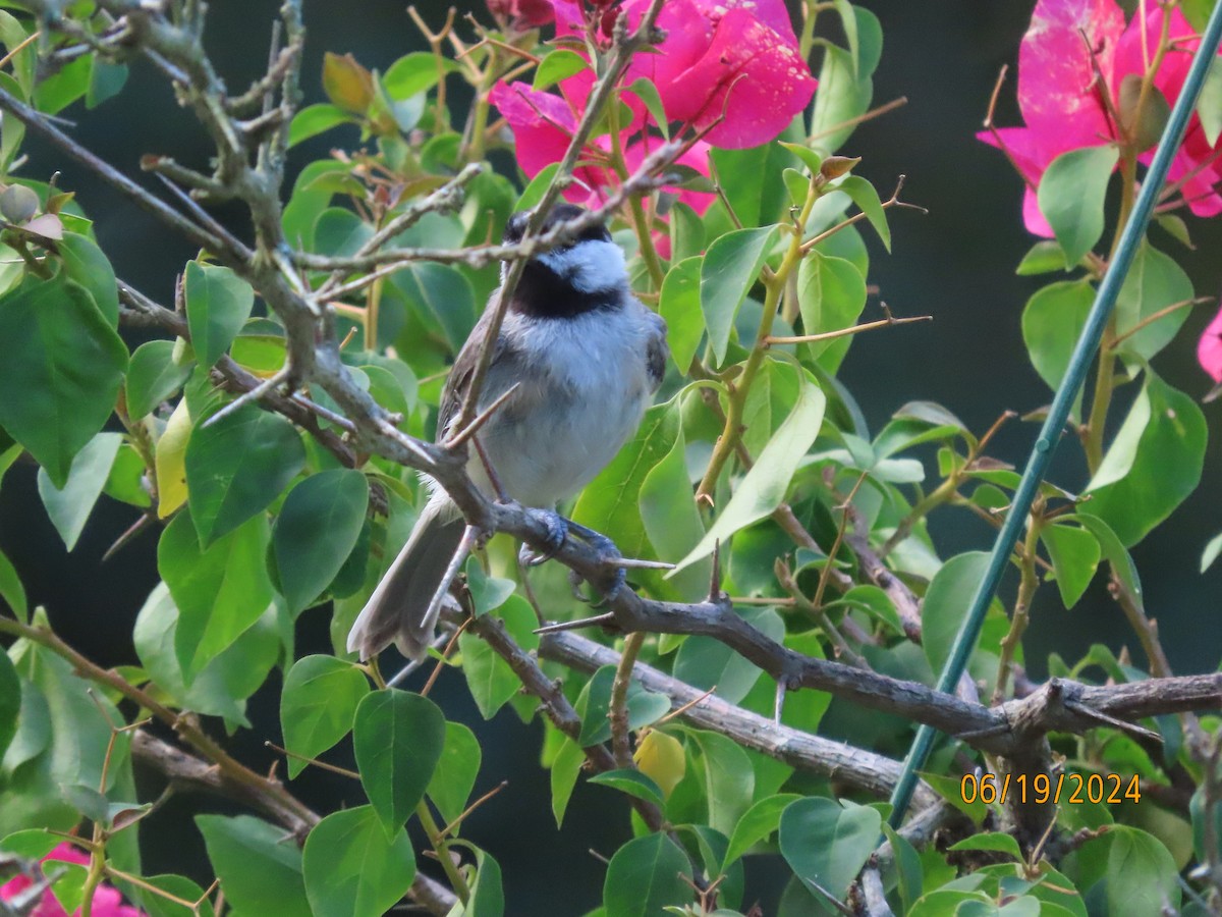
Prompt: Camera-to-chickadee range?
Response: I'd estimate 46.2 cm.

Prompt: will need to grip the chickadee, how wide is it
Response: 4.5 cm wide.

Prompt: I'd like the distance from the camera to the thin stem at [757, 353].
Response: Around 35.4 cm.

